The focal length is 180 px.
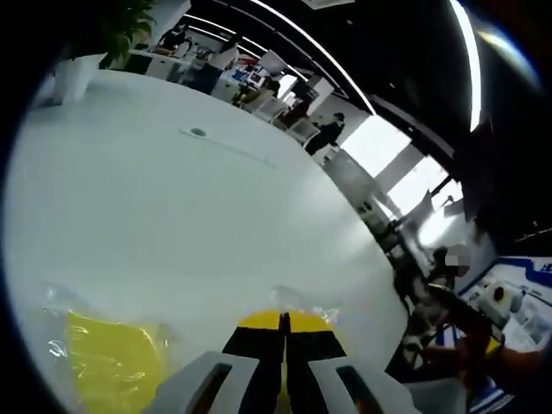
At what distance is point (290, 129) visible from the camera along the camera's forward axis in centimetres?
270.8

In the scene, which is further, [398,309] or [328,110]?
[328,110]

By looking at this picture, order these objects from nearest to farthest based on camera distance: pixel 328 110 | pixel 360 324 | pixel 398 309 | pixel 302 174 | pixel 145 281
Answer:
pixel 145 281
pixel 360 324
pixel 398 309
pixel 302 174
pixel 328 110

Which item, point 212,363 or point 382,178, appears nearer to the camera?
point 212,363

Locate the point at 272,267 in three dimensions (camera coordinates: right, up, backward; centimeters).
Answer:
(-1.8, -5.7, -24.1)

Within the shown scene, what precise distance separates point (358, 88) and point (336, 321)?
5.14 m

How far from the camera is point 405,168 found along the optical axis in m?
3.85

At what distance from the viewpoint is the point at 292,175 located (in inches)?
21.70

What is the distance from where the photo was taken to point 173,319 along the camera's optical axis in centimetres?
11.9

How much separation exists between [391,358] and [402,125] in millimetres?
5397

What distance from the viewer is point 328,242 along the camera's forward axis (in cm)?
39.8

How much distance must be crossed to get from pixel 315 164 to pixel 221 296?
886 millimetres

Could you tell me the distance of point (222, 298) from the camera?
0.543 feet

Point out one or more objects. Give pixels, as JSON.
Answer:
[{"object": "flat yellow block", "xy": [108, 366]}]

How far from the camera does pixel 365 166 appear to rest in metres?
4.61

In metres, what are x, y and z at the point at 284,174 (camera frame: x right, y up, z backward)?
(-0.005, 0.144, -0.505)

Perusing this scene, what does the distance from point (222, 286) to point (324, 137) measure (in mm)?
3413

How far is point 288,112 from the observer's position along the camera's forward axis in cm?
293.4
